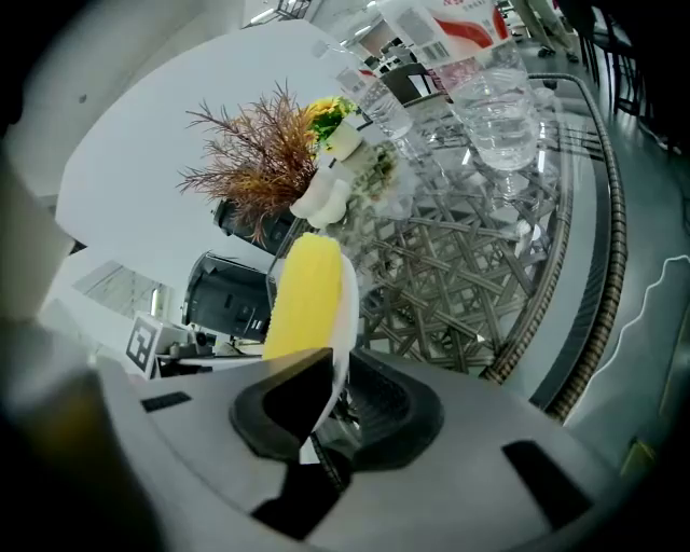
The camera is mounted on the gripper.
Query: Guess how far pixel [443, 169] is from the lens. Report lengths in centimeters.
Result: 17 centimeters
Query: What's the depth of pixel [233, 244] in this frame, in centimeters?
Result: 151 centimeters
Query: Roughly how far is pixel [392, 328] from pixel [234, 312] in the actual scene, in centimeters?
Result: 143 centimeters
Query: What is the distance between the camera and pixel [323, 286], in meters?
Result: 0.12 meters
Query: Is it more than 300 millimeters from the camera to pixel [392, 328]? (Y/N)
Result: N
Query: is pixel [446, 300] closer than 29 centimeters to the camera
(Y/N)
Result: Y
